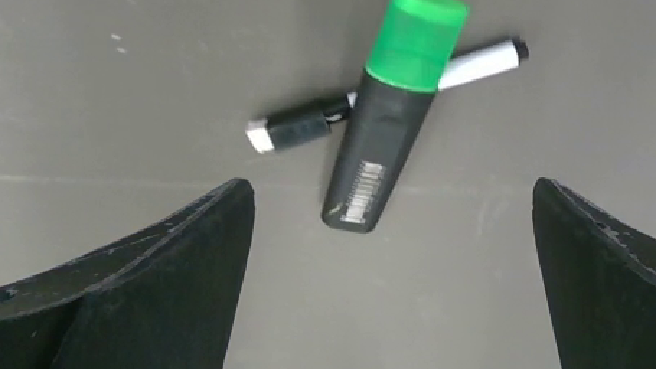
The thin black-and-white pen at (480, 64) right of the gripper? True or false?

true

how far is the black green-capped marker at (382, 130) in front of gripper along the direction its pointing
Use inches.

1.8 in

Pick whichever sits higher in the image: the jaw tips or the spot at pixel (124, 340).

the jaw tips

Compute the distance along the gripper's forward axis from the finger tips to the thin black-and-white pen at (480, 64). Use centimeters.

7.1 cm

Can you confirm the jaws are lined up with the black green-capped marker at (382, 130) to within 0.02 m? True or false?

false

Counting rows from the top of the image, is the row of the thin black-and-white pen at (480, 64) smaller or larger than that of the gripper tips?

smaller

